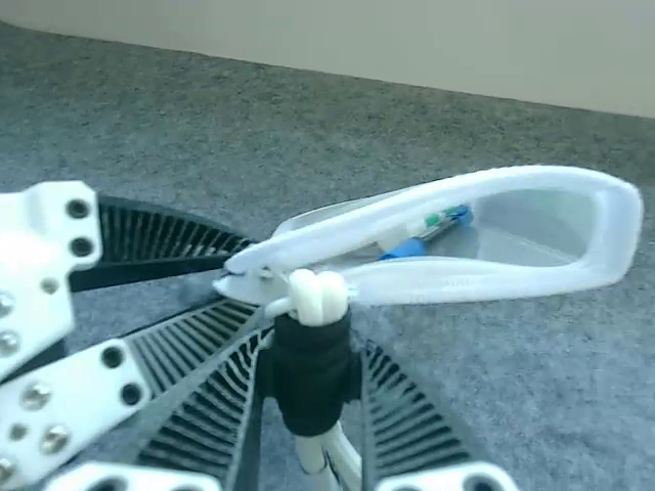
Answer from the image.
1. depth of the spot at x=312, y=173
39.0 centimeters
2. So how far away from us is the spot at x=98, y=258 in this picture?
13.4 centimeters
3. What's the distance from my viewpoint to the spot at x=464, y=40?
44.2 centimeters
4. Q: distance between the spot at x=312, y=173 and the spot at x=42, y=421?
30.7 centimeters
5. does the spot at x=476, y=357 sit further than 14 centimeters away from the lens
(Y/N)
Y
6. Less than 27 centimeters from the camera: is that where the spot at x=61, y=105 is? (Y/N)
N
